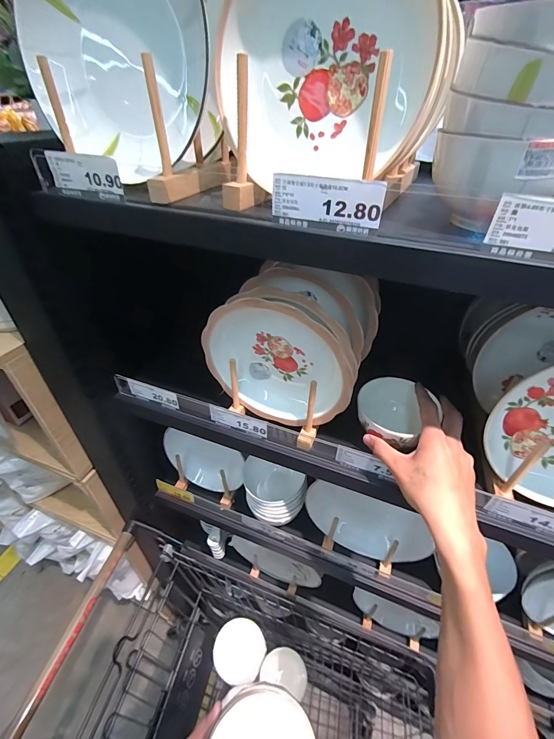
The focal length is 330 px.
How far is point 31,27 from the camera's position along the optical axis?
0.315 m

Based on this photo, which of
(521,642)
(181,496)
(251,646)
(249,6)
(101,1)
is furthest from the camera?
(251,646)

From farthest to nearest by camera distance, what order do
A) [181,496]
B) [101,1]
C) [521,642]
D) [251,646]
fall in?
[251,646] → [181,496] → [521,642] → [101,1]

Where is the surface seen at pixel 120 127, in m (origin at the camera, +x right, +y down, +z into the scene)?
(-0.167, -0.260, 0.357)

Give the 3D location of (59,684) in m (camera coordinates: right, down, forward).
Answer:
(-0.767, 1.110, 1.172)

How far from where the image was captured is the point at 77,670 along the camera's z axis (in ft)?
3.951

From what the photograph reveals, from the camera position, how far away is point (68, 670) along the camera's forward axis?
120.6 centimetres

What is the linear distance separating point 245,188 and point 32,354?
0.432m

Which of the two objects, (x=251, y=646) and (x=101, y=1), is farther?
(x=251, y=646)

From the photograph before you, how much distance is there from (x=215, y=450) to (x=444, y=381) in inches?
19.80

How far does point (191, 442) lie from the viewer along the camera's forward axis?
728 millimetres

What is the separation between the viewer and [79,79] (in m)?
0.336

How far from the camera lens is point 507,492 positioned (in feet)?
1.301

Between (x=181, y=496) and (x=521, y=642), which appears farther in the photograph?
(x=181, y=496)

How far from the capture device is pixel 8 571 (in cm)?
144.4

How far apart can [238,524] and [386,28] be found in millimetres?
747

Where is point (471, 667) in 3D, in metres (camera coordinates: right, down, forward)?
(0.170, 0.259, 0.290)

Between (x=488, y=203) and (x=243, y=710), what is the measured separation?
509mm

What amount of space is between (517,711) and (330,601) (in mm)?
637

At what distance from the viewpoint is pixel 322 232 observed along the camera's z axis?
28.5cm

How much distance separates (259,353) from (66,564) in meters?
1.447

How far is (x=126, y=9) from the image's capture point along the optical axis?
30.3 centimetres

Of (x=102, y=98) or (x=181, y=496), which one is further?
(x=181, y=496)
